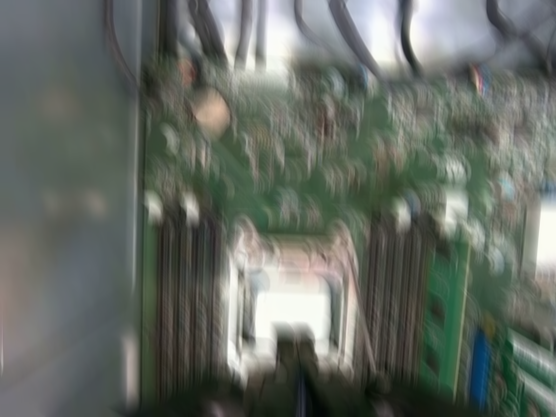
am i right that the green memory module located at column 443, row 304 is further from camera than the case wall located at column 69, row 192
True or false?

true

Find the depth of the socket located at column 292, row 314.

By my estimate, the socket located at column 292, row 314 is 198 mm from the camera.

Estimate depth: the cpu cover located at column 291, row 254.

The distance from the camera to the cpu cover located at column 291, row 254 is 199 mm.

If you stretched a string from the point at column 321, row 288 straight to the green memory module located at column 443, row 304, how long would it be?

As the crow flies, the point at column 321, row 288 to the green memory module located at column 443, row 304 is 66 mm.

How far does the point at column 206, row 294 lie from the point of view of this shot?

Looking through the camera, the point at column 206, row 294 is about 205 mm away.

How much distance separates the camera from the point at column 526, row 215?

Looking through the camera, the point at column 526, row 215 is about 199 mm away.

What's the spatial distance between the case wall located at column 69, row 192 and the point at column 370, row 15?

The segment joining the case wall located at column 69, row 192 and the point at column 370, row 15 has a length of 194 mm.

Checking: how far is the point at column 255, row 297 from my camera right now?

In camera coordinates, the point at column 255, row 297 has a depth of 198 mm.

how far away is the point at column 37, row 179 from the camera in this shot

From the viewpoint of this photo, the point at column 37, row 179 is 117 mm away.

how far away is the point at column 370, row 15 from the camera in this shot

The range from the camera to the point at column 370, row 15 is 209 mm.

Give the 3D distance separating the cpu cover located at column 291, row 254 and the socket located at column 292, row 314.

The vector from the cpu cover located at column 291, row 254 to the socket located at column 292, row 314 has a length of 35 mm.

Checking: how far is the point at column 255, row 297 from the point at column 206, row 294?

Measured point to point, the point at column 255, row 297 and the point at column 206, row 294 are 31 mm apart.

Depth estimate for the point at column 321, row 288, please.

Measured from the camera, the point at column 321, row 288 is 197 mm away.

